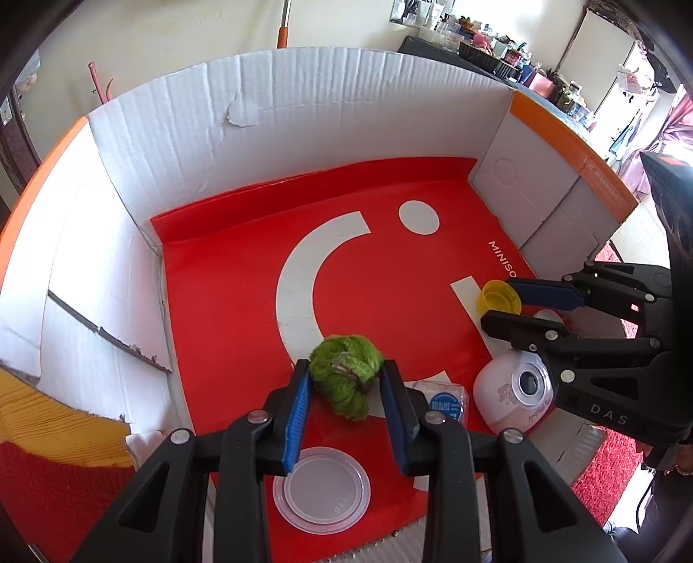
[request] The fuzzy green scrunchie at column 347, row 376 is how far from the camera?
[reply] 107 millimeters
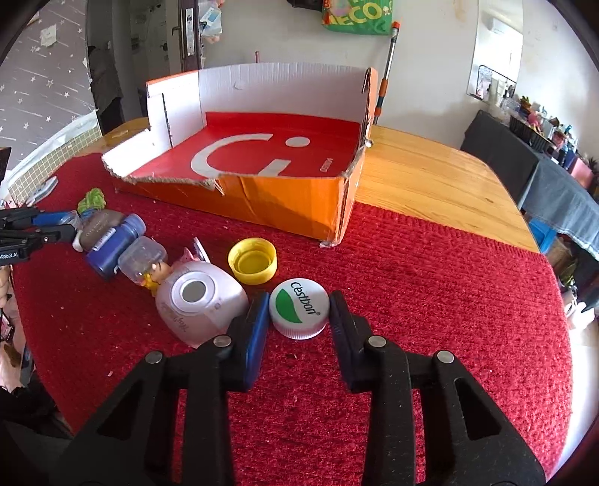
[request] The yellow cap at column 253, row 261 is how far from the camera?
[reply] 148 millimeters
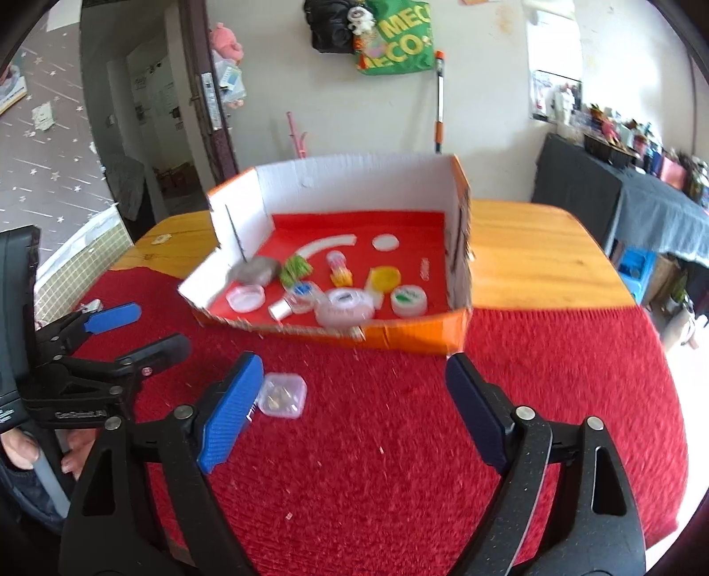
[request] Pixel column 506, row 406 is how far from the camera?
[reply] 71 millimeters
